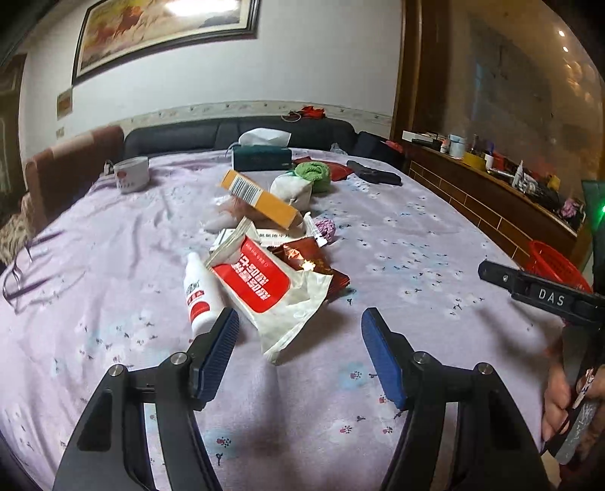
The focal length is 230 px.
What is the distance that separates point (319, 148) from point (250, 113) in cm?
62.7

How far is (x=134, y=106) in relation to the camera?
4.290ft

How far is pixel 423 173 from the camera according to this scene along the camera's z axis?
1093 mm

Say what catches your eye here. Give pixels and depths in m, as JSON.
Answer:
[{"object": "white bottle", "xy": [199, 298], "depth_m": 0.152}, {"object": "bench", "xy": [416, 234], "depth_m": 0.331}, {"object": "tilted orange box", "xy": [261, 198], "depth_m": 0.255}, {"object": "dark red wrapper", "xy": [310, 261], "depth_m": 0.203}]

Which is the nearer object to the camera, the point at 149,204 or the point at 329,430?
the point at 329,430

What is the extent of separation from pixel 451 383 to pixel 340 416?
0.288 ft

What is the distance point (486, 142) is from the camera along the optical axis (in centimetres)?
71.7

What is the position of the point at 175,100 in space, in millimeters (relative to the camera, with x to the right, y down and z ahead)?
(-1015, -1218, 1378)

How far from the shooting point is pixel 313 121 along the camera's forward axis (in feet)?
4.861

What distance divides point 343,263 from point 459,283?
154mm

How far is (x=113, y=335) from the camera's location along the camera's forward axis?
5.36 inches

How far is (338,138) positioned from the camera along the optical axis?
1.479 meters

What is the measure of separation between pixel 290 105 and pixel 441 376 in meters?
1.885

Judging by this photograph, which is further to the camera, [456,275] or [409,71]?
[409,71]

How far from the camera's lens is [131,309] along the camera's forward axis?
0.163 metres

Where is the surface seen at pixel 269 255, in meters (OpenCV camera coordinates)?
(-0.024, 0.003, 0.178)

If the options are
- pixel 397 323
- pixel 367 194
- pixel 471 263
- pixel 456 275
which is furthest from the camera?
pixel 367 194

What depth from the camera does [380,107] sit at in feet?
5.199
